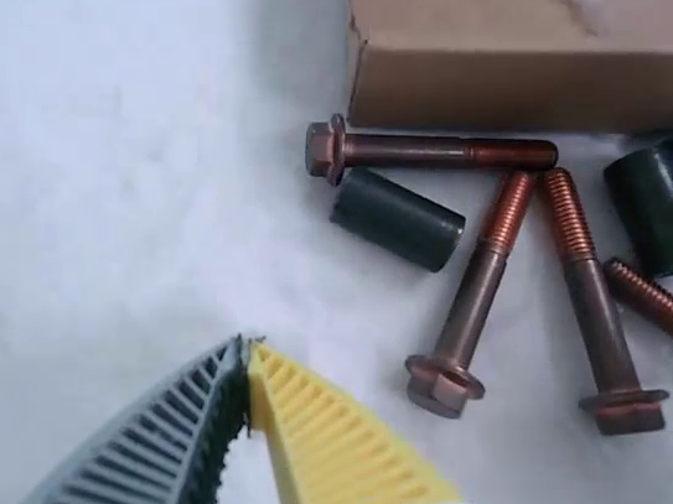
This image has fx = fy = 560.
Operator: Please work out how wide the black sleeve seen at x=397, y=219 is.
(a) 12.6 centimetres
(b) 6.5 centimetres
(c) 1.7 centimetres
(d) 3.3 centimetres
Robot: c
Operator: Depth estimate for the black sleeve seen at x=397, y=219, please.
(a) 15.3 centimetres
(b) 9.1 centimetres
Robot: a
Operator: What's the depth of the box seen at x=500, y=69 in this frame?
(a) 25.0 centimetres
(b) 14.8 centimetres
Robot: b
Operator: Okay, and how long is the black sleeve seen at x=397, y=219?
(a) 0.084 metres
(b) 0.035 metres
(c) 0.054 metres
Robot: b
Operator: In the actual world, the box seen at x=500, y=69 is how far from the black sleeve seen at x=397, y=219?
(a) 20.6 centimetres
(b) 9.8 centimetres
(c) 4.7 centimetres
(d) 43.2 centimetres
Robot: c
